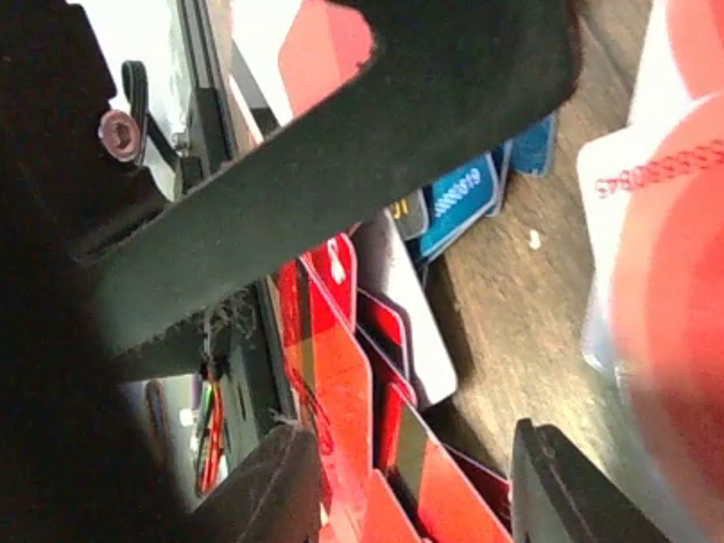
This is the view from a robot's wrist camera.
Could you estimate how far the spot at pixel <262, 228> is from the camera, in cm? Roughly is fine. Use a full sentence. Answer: The depth of the spot at pixel <262, 228> is 6cm.
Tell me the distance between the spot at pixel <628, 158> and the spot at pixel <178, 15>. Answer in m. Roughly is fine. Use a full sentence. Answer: Taking depth into account, the spot at pixel <628, 158> and the spot at pixel <178, 15> are 0.38m apart.
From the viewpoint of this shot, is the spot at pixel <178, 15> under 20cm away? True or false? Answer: false
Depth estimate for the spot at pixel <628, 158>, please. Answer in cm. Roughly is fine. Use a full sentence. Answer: The z-distance from the camera to the spot at pixel <628, 158> is 8cm.
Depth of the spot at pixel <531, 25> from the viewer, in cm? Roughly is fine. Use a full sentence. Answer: The spot at pixel <531, 25> sits 4cm from the camera.
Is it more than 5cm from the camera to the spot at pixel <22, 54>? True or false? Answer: true
